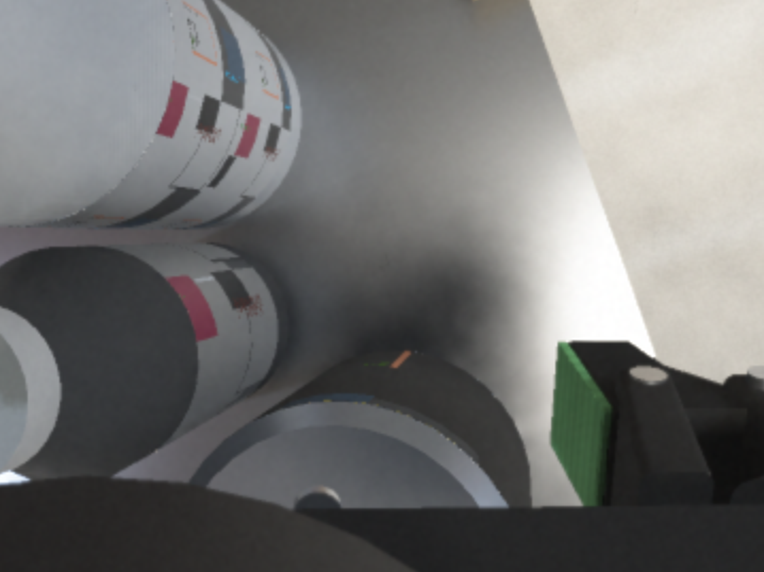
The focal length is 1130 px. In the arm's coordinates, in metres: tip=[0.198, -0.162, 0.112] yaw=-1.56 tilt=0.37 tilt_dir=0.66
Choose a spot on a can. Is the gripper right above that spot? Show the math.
Can: at (379, 441)
Where the gripper would land: (353, 316)
Gap right in the image ≈ 0.022 m
Gap up in the image ≈ -0.016 m
Image right, in the arm's axes = (cos(yaw), sin(yaw)) = (cos(-1.56), sin(-1.56)) = (0.011, -1.000)
Image up, in the arm's axes = (-sin(yaw), cos(yaw)) = (1.000, 0.011)
Move = gap right × image right + gap up × image up = 0.022 × (0.011, -1.000) + (-0.016) × (1.000, 0.011) = (-0.016, -0.022) m
Goal = tip + move = (0.198, -0.162) + (-0.016, -0.022) = (0.182, -0.184) m
Length of the move = √((-0.016)² + (-0.022)²) = 0.027 m
Lined up (within 0.02 m)? 0.027 ≥ 0.02, so no
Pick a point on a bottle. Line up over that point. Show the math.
Bottle: at (73, 362)
Where the gripper would land: (353, 316)
Gap right in the image ≈ -0.030 m
Gap up in the image ≈ 0.001 m
Image right, in the arm's axes = (cos(yaw), sin(yaw)) = (cos(-1.56), sin(-1.56)) = (0.011, -1.000)
Image up, in the arm's axes = (-sin(yaw), cos(yaw)) = (1.000, 0.011)
Move = gap right × image right + gap up × image up = -0.030 × (0.011, -1.000) + 0.001 × (1.000, 0.011) = (0.001, 0.030) m
Goal = tip + move = (0.198, -0.162) + (0.001, 0.030) = (0.199, -0.132) m
Length of the move = √(0.001² + 0.030²) = 0.030 m
Already lined up (within 0.02 m)? 0.030 ≥ 0.02, so no
